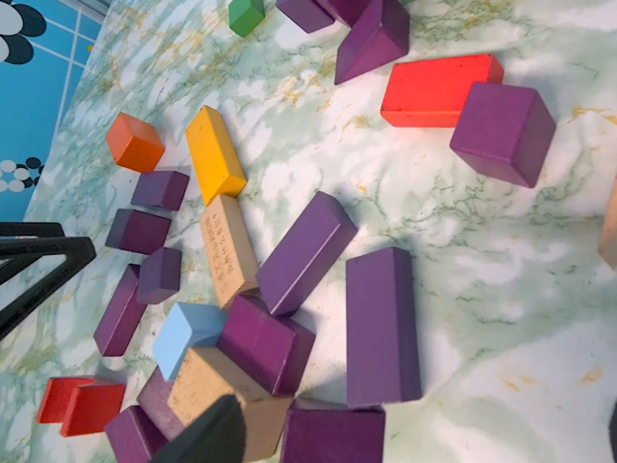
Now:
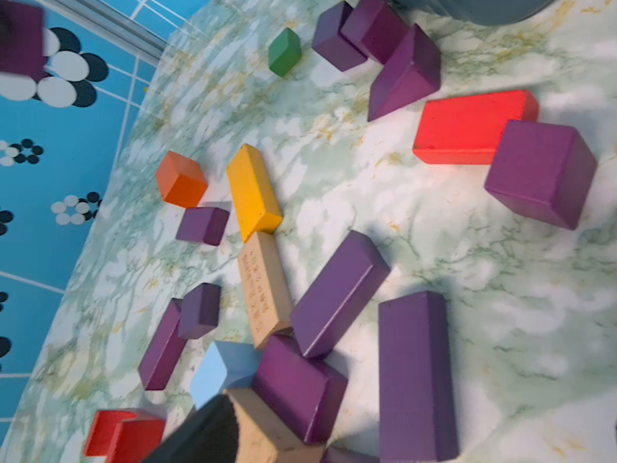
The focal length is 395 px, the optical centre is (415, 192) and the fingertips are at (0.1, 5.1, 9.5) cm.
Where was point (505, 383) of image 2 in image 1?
[465, 329]
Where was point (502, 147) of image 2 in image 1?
[467, 109]
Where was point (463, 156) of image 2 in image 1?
[430, 119]
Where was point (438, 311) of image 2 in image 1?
[403, 267]
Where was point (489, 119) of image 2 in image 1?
[456, 82]
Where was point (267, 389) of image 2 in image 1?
[233, 346]
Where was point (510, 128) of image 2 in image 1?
[475, 90]
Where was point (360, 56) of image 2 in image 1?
[327, 17]
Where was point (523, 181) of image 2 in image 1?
[486, 140]
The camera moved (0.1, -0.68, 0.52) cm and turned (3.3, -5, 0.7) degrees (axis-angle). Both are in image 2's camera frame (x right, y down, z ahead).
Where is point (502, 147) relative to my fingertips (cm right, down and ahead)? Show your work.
In image 1: (467, 109)
Lens distortion: small, but non-square pixels can throw off triangulation
Depth ≈ 15.5 cm
Right of the camera ≈ 3.4 cm
Down from the camera ≈ -1.6 cm
Offset = (right, down, depth) - fingertips = (3.4, -1.6, 15.5) - (0.1, 5.1, 9.5) = (3.3, -6.7, 6.0) cm
Between the fingers? no
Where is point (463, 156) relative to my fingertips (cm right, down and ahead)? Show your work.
In image 1: (430, 119)
Lens distortion: small, but non-square pixels can throw off triangulation
Depth ≈ 19.0 cm
Right of the camera = (x - centre x) · depth / focal length = (463 - 415) · 19.0 / 395 = 2.3 cm
Down from the camera = (y - centre y) · depth / focal length = (156 - 192) · 19.0 / 395 = -1.7 cm
Offset = (right, down, depth) - fingertips = (2.3, -1.7, 19.0) - (0.1, 5.1, 9.5) = (2.2, -6.8, 9.5) cm
Between the fingers? no
